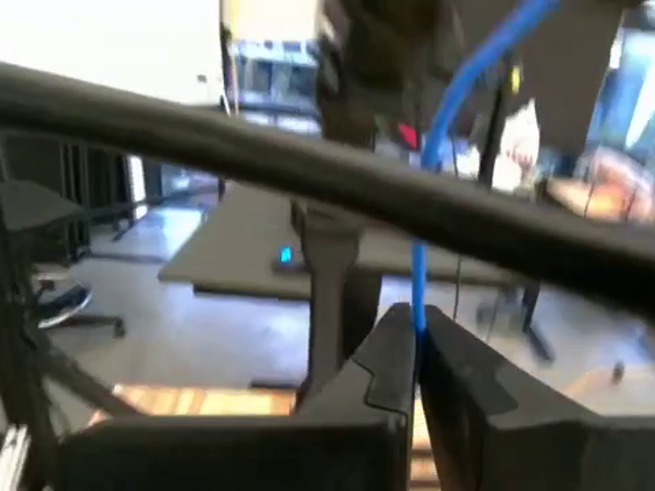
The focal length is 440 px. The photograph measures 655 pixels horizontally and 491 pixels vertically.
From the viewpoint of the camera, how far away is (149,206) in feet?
11.055

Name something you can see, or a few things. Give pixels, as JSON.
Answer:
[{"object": "wire", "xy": [419, 278]}]

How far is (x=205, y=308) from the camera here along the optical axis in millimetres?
2343

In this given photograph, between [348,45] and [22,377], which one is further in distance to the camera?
[22,377]

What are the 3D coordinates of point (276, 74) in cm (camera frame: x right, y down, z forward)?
(-33.7, -115.5, 302.1)

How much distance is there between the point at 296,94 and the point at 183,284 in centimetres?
246.5

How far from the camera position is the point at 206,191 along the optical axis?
10.990ft

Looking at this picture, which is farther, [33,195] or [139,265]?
[139,265]

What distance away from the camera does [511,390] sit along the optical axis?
0.202 ft

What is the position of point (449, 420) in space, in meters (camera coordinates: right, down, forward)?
(0.021, 0.029, 0.072)

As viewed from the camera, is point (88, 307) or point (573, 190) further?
point (88, 307)

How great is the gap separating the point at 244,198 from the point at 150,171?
2.191m

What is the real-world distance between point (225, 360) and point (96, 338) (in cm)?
58.7

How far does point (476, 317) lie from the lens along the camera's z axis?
2.464 meters

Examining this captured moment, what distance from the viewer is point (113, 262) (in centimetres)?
268.9

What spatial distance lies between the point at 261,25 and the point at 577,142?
7.640 feet

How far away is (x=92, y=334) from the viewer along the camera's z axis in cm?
208.0

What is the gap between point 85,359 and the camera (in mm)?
1930
